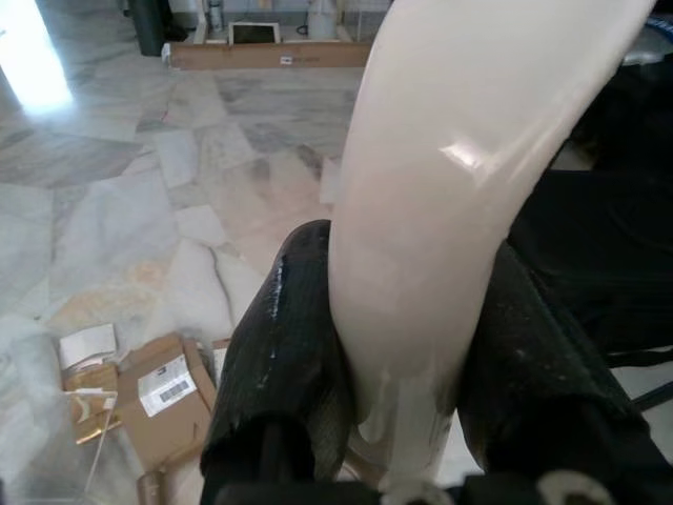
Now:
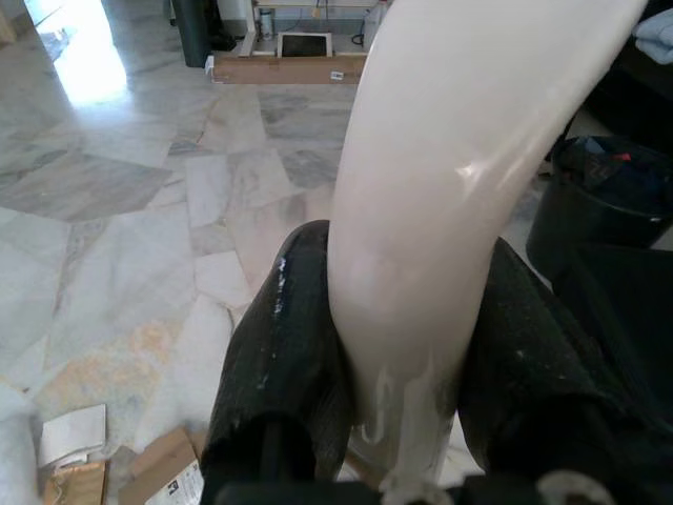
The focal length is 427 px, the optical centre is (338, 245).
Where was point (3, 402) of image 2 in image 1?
[19, 328]
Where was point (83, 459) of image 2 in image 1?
[99, 362]
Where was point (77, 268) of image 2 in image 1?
[66, 225]
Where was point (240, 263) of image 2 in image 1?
[215, 213]
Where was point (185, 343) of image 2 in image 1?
[175, 274]
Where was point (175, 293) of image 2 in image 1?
[160, 238]
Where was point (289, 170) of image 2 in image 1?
[251, 139]
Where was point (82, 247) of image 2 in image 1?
[67, 208]
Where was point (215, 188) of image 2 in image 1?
[184, 156]
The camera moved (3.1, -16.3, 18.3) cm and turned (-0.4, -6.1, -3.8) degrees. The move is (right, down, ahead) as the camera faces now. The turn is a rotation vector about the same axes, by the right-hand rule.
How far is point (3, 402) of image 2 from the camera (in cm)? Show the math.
Match in image 1: (19, 328)
Lens distortion: small
With the camera's turn undone = (19, 328) rotated by (0.4, 6.1, 3.8) degrees = (81, 301)
Shift in y = 301 − 402 = -101 px
Pixels from centre = 301 − 245 = 56 px
Depth = (focal length × move down − pixels from centre × move ahead) / shift = (427 × (-16.3) − 56 × 18.3) / (-101) = (-6960.1 − 1024.8) / (-101) = -7984.9 / (-101) = 79.1 cm
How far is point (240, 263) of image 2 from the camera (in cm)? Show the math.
Match in image 1: (215, 213)
Lens distortion: small
With the camera's turn undone = (215, 213) rotated by (0.4, 6.1, 3.8) degrees = (265, 204)
Shift in y = 204 − 263 = -59 px
Pixels from centre = 204 − 245 = -41 px
Depth = (focal length × move down − pixels from centre × move ahead) / shift = (427 × (-16.3) − (-41) × 18.3) / (-59) = (-6960.1 − (-750.3)) / (-59) = -6209.8 / (-59) = 105.3 cm
